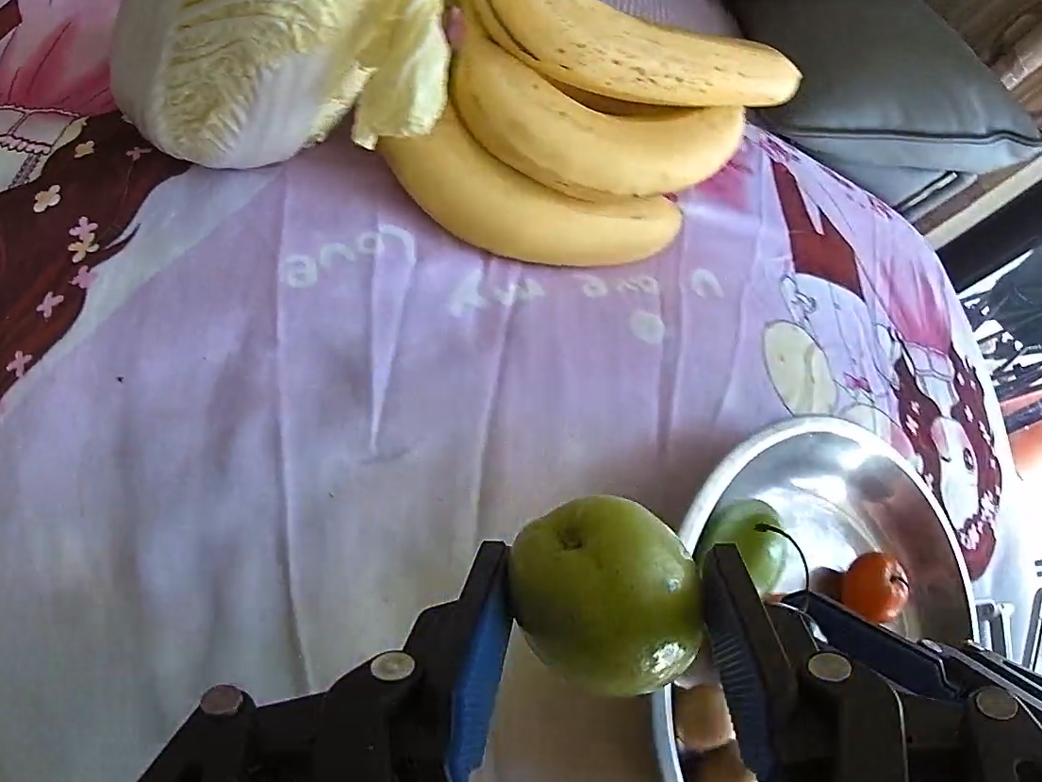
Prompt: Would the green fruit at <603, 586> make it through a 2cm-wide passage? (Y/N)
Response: N

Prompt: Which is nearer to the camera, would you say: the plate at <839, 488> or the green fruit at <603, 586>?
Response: The green fruit

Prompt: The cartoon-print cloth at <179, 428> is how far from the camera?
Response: Around 14.8cm

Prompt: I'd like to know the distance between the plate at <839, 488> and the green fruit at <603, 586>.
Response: Around 22.6cm

